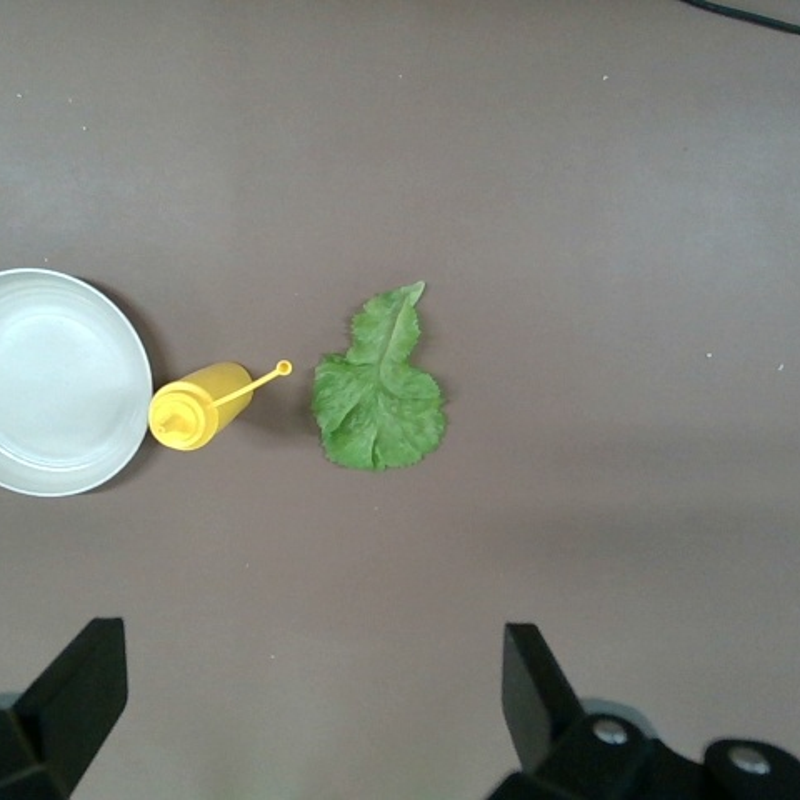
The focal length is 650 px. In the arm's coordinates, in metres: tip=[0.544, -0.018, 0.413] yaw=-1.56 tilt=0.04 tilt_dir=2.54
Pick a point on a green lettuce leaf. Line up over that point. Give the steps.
Green lettuce leaf: at (379, 407)
Spot straight below the gripper: (356, 403)
Offset right in the image: about 0.019 m
Offset up in the image: about -0.004 m
Image right, in the arm's axes = (cos(yaw), sin(yaw)) = (cos(-1.56), sin(-1.56)) = (0.011, -1.000)
Image up, in the arm's axes = (-sin(yaw), cos(yaw)) = (1.000, 0.011)
Move = offset right * image right + offset up * image up = 0.019 * (0.011, -1.000) + (-0.004) * (1.000, 0.011) = (-0.004, -0.019) m
Target = tip + move = (0.544, -0.018) + (-0.004, -0.019) = (0.540, -0.037) m
Length of the move = sqrt((-0.004)^2 + (-0.019)^2) = 0.019 m
Already lined up (within 0.02 m)? 0.019 < 0.02, so yes
